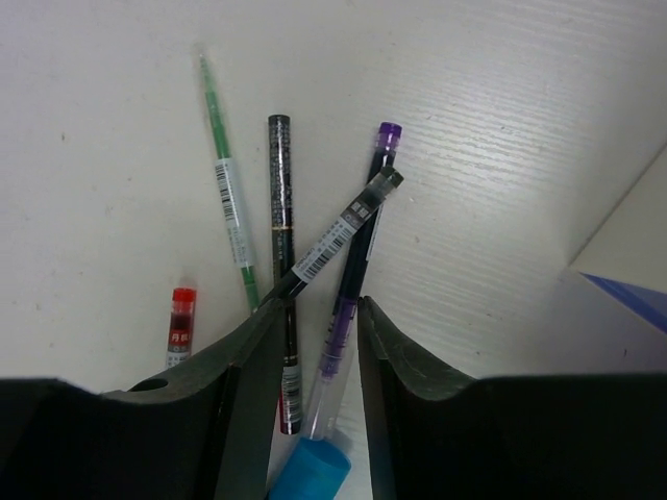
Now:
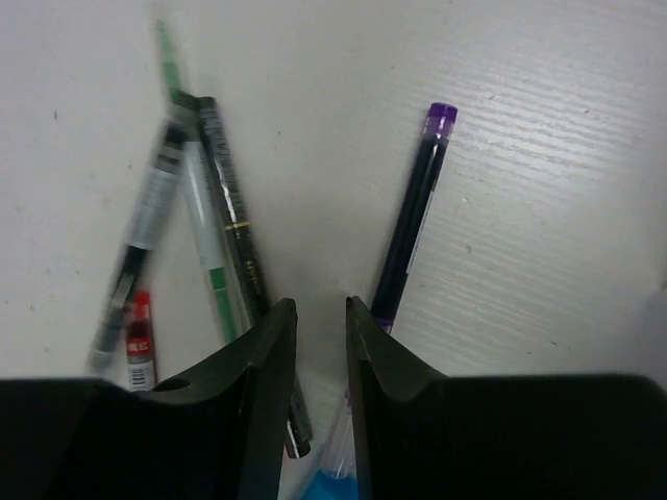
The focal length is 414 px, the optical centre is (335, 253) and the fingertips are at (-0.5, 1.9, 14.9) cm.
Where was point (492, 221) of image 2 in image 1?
[434, 216]
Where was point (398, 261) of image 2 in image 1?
[359, 251]
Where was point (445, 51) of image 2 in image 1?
[390, 82]
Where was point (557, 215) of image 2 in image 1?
[485, 210]
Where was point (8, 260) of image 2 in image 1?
[16, 265]
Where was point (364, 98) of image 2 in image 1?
[327, 119]
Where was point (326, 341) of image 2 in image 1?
[304, 323]
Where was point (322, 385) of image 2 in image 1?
[306, 363]
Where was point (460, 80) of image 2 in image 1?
[403, 104]
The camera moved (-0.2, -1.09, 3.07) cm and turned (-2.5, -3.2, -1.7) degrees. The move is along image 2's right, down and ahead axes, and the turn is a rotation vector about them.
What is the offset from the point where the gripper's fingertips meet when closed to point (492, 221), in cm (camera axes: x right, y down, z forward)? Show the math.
Same point in image 1: (434, 216)
Lens distortion: small
With the camera's turn undone = (434, 216) rotated by (2.5, 3.2, 1.7) degrees = (461, 200)
Disparity in x = 461 - 492 = -31 px
Pixels from centre = 461 - 335 = 126 px
Depth = (focal length * move right - pixels from centre * move ahead) / disparity = (414 * (-0.2) - 126 * 3.07) / (-31) = (-82.8 - 386.82) / (-31) = -469.62 / (-31) = 15.1 cm
Right of the camera = (x - centre x) * depth / focal length = (492 - 335) * 15.1 / 414 = 5.7 cm
Down from the camera = (y - centre y) * depth / focal length = (221 - 253) * 15.1 / 414 = -1.2 cm
From the fingertips = (right, down, depth) - fingertips = (5.7, -1.2, 15.1) - (-0.5, 1.9, 14.9) = (6.2, -3.1, 0.2) cm
Between the fingers? no
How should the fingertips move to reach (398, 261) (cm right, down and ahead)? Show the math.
Same point in image 1: (359, 251)
Lens distortion: small
With the camera's turn undone = (359, 251) rotated by (2.5, 3.2, 1.7) degrees = (383, 234)
Disparity in y = 234 - 261 = -27 px
Pixels from centre = 234 - 253 = -19 px
Depth = (focal length * move down - pixels from centre * move ahead) / disparity = (414 * (-1.09) - (-19) * 3.07) / (-27) = (-451.26 - (-58.33)) / (-27) = -392.93 / (-27) = 14.6 cm
Right of the camera = (x - centre x) * depth / focal length = (398 - 335) * 14.6 / 414 = 2.2 cm
Down from the camera = (y - centre y) * depth / focal length = (261 - 253) * 14.6 / 414 = 0.3 cm
From the fingertips = (right, down, depth) - fingertips = (2.2, 0.3, 14.6) - (-0.5, 1.9, 14.9) = (2.7, -1.6, -0.3) cm
Between the fingers? maybe
